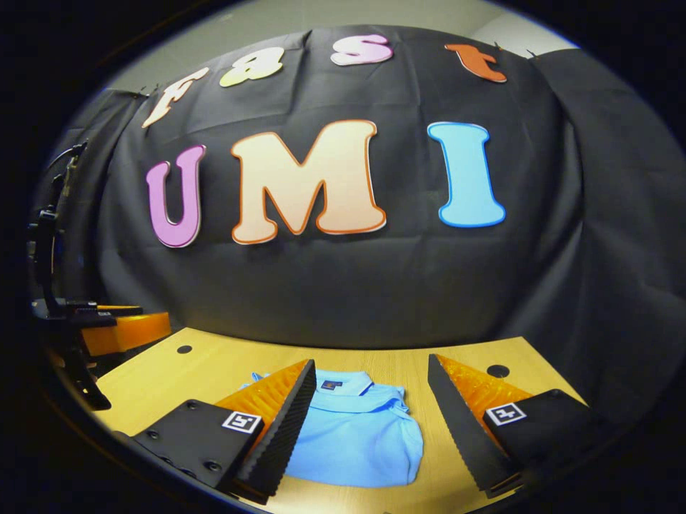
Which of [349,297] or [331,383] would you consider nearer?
[331,383]

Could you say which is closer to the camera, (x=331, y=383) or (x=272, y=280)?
(x=331, y=383)

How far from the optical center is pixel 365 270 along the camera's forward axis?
0.482m

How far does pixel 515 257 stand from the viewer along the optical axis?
443mm

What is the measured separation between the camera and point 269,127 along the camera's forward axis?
0.457 meters

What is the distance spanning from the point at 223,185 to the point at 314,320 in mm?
430

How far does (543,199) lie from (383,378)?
63.6 cm

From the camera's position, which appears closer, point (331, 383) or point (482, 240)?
point (331, 383)

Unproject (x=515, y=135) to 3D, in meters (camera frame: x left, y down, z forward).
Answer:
(-0.452, -0.386, 0.403)

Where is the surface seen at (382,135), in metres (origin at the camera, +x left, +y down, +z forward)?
(-0.081, -0.314, 0.446)

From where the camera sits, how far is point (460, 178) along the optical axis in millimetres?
433

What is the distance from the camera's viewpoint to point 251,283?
51.9 centimetres

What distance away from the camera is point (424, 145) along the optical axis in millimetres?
440

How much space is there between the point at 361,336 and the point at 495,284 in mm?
359

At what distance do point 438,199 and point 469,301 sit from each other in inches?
11.07

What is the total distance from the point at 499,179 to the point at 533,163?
6.15 inches

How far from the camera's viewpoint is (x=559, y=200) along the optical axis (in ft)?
1.316

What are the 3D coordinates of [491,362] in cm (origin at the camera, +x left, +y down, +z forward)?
(-32.1, 26.7, 37.7)

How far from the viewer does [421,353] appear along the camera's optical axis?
1.555ft

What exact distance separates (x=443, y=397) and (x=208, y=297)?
616 mm

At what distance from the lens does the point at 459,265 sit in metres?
0.460
